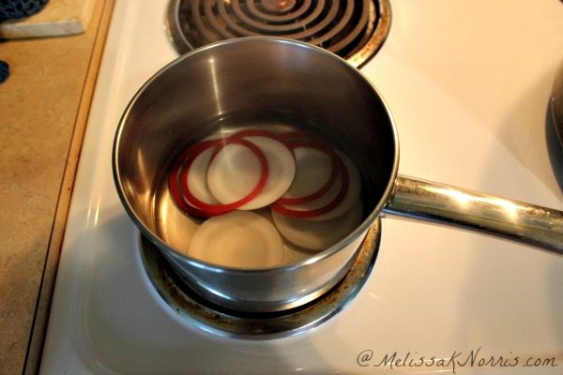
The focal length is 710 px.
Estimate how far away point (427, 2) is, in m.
0.573
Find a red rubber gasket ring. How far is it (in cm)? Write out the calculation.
Location: (219, 147)
Opposite edges: (180, 188), (266, 161)
Size in pixels = sqrt((266 - 180)**2 + (188 - 161)**2) = 90 px
Physical size ~ 6.9 cm
Depth = focal length * physical size / size in pixels = 710 * 6.9 / 90 = 54.4 cm
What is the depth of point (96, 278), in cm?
44.9
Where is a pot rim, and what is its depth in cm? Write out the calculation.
Location: (278, 267)
Opposite edges: (112, 157), (396, 169)
Size in pixels = sqrt((396 - 112)**2 + (169 - 157)**2) = 284 px
Physical size ~ 15.4 cm
Depth = focal length * physical size / size in pixels = 710 * 15.4 / 284 = 38.5 cm
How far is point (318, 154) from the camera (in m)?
0.562
